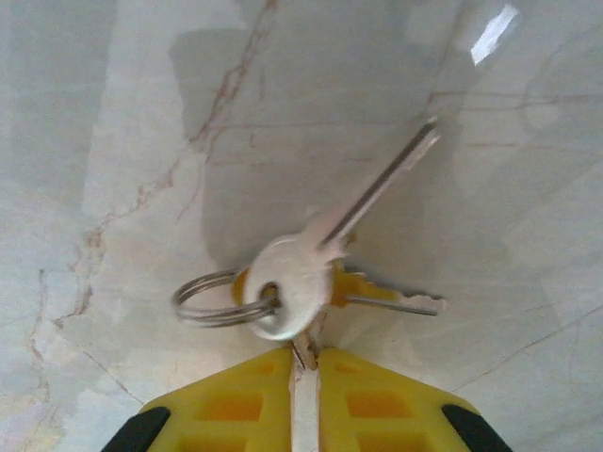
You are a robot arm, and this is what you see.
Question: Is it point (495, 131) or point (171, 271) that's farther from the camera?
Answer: Point (171, 271).

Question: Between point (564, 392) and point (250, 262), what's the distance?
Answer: About 91 millimetres.

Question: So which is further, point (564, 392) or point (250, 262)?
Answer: Point (564, 392).

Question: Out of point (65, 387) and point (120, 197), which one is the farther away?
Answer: Point (65, 387).

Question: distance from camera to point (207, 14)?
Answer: About 43 millimetres.

